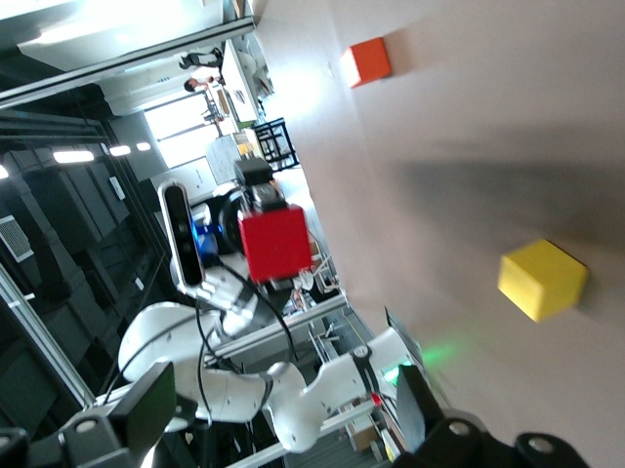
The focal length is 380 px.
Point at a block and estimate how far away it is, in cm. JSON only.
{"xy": [541, 278], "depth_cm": 32.7}
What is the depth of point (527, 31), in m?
0.296
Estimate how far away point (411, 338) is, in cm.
90.8
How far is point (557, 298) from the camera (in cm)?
33.6
